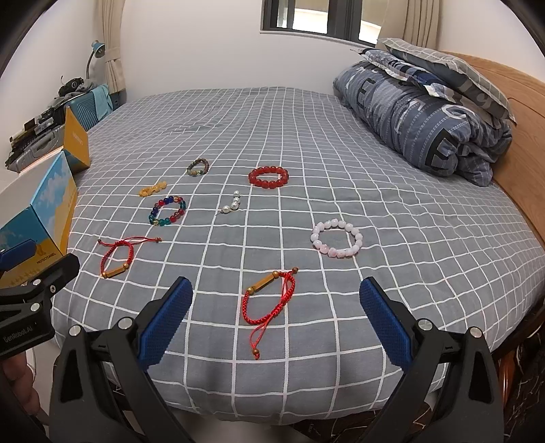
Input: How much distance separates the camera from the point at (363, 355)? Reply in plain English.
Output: Seen from the camera, the point at (363, 355) lies at a depth of 16.3 cm.
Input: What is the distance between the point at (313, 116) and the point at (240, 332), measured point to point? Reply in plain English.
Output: The direct distance between the point at (313, 116) and the point at (240, 332) works out to 89.9 cm.
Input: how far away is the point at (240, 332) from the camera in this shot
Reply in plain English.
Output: The range from the camera to the point at (240, 332) is 18.2 cm.
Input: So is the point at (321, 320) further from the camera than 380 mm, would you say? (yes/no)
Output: No
